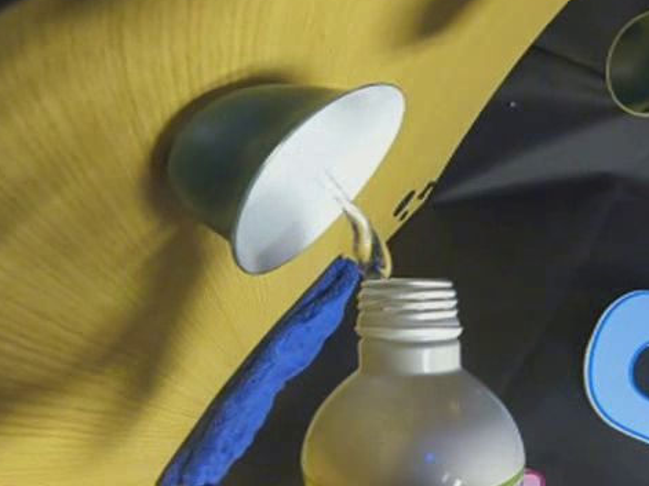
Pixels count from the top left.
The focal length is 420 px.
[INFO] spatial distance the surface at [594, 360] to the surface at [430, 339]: 20.9 inches
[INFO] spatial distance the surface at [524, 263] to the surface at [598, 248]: 5.5 inches
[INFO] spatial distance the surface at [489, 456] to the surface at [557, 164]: 26.1 inches
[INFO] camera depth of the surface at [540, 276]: 22.7 inches
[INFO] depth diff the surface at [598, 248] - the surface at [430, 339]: 18.6 inches
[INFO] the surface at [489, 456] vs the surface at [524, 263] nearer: the surface at [489, 456]
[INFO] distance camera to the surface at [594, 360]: 18.7 inches
